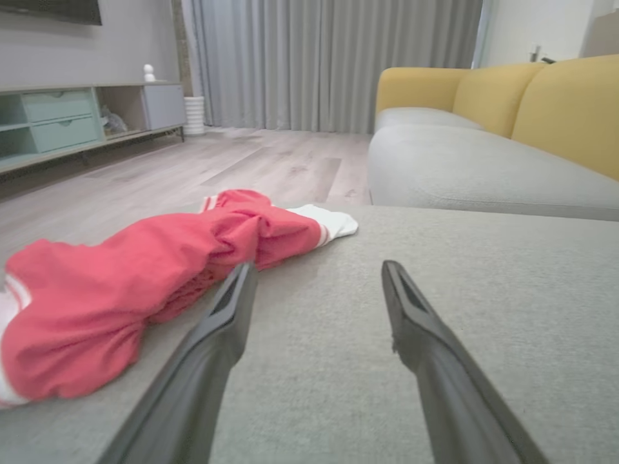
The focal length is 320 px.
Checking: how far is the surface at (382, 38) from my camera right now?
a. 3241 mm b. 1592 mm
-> a. 3241 mm
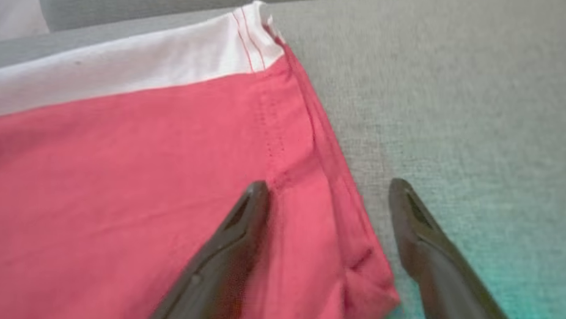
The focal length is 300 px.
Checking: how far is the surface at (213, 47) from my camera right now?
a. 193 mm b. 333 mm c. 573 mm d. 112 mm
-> a. 193 mm
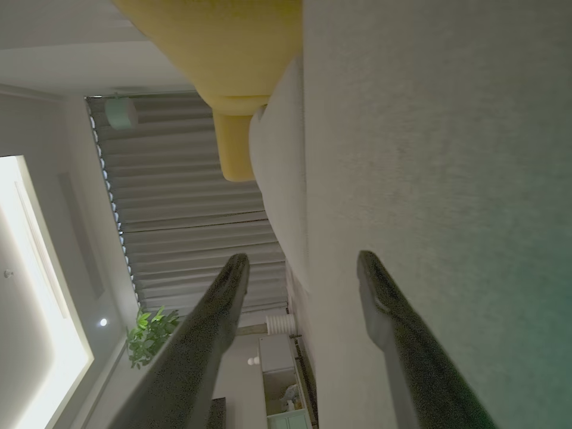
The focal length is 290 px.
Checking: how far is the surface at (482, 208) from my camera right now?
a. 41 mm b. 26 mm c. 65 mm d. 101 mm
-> d. 101 mm
